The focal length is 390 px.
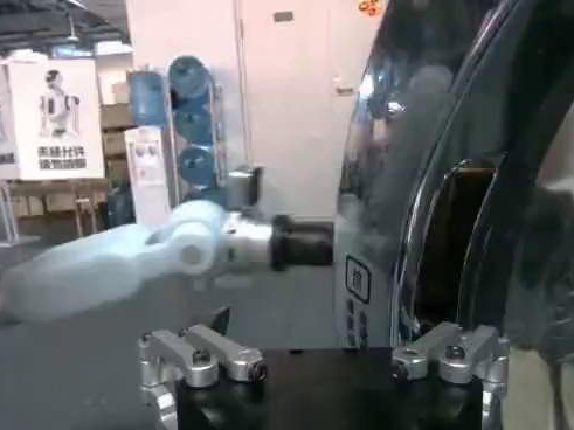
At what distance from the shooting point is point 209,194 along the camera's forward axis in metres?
2.833

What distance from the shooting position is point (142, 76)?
8.654 ft

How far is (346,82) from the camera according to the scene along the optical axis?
288.7 cm

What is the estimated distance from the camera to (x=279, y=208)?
3.101m

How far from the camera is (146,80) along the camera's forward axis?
2.641 metres
